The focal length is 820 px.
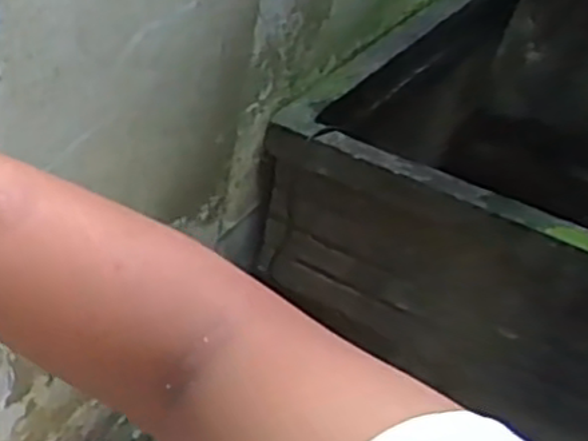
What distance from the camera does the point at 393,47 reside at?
4.387 ft

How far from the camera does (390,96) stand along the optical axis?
1.348 meters

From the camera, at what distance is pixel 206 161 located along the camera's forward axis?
99.2 cm

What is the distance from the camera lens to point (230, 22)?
0.883 metres

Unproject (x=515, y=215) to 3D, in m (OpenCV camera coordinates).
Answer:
(0.239, -0.004, 1.032)

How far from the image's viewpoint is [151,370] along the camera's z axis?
0.368 meters

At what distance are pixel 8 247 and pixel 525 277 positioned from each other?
2.649 feet

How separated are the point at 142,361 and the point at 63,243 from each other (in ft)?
0.213

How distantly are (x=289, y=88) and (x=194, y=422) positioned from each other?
2.605 feet

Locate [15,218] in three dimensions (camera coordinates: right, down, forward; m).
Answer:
(-0.126, -0.001, 0.355)

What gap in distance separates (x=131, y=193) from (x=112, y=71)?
6.04 inches

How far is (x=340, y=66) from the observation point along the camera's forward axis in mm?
1234

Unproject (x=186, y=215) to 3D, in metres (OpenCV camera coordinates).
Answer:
(-0.132, -0.005, 0.996)

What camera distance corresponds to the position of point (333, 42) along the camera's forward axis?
117.7cm

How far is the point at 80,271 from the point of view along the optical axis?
35.8 cm

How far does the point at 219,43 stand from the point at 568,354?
0.569 metres

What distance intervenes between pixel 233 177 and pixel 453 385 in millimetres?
455

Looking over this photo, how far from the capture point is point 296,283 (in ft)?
4.048
